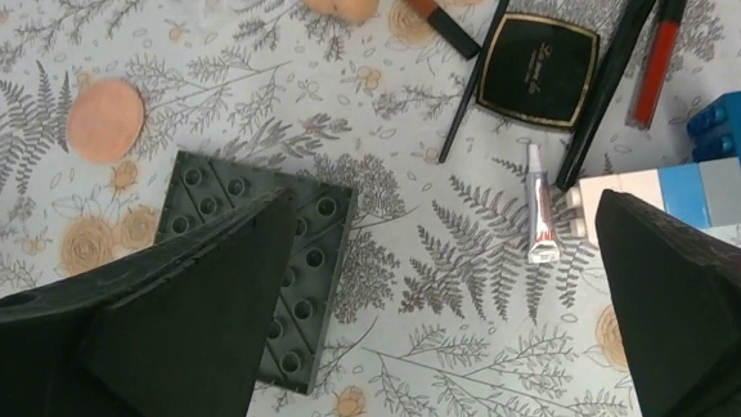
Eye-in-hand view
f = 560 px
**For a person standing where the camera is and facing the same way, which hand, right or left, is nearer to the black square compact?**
right

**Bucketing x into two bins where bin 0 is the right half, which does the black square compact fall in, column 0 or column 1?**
column 0

